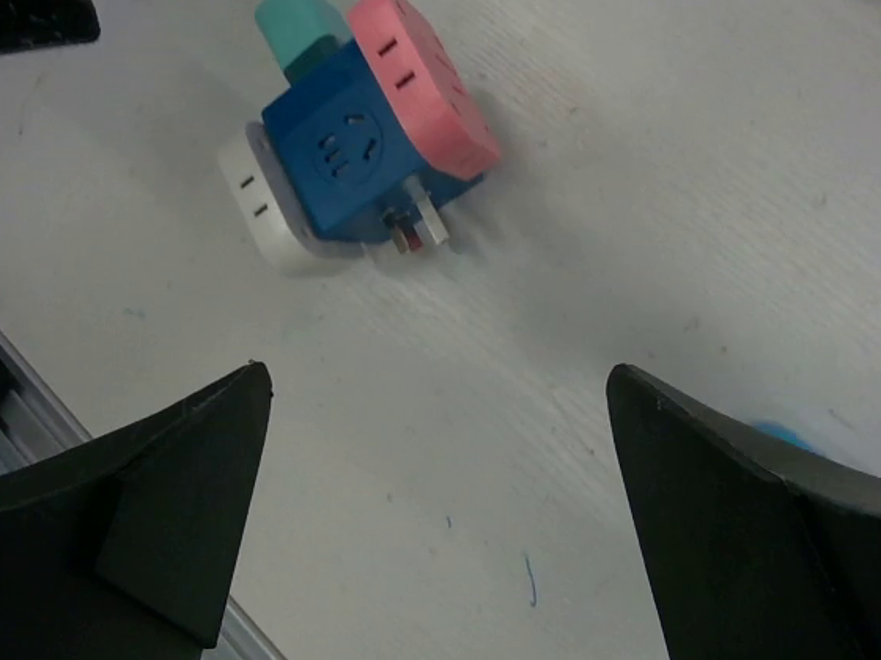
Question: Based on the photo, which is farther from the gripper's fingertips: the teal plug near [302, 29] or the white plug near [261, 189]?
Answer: The teal plug

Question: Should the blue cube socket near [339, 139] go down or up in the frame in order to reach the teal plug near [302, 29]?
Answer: Up

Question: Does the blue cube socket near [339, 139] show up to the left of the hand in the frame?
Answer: Yes

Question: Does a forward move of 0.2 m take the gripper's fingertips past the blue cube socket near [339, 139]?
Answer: Yes

